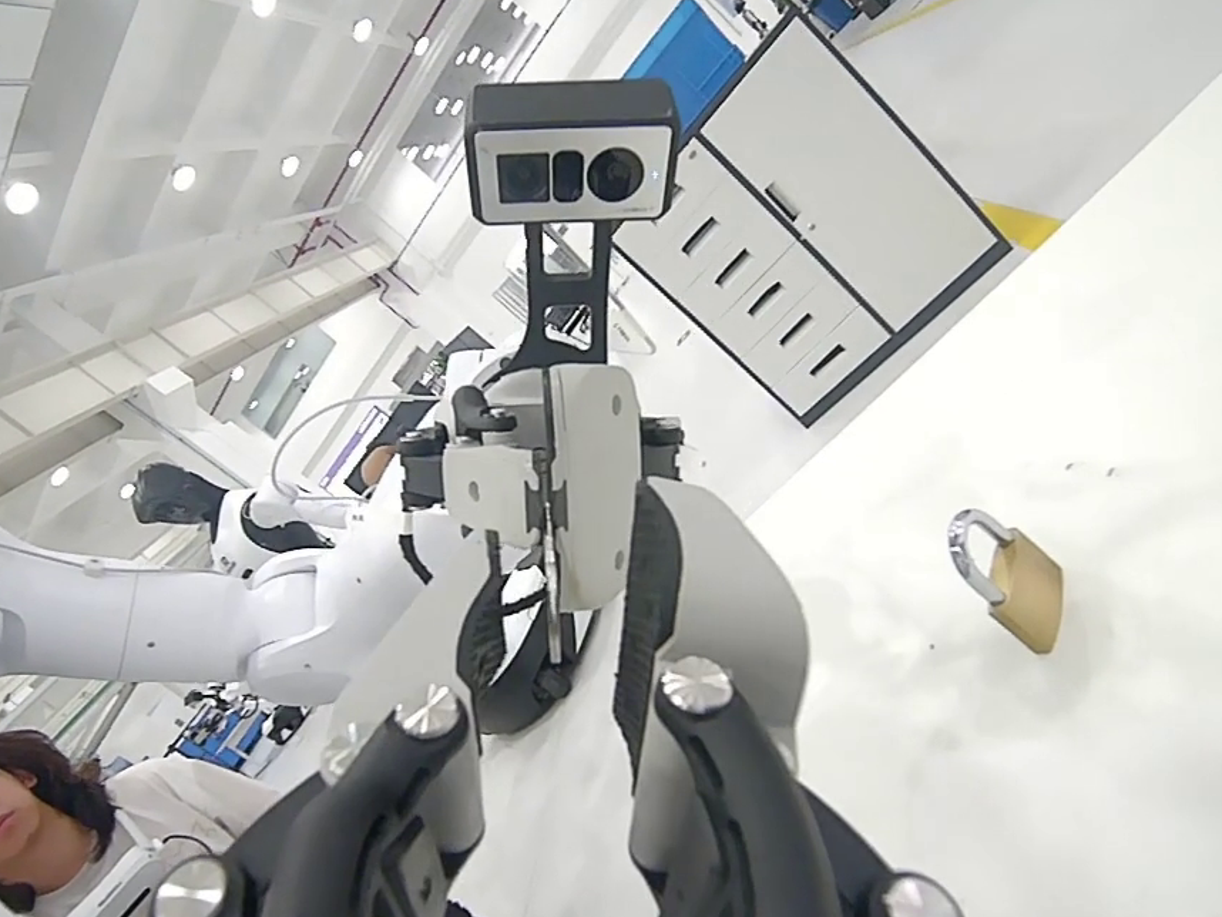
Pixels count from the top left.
What would the brass padlock measure tip to tip? Reply in plain English.
Answer: Estimated 6.3 centimetres.
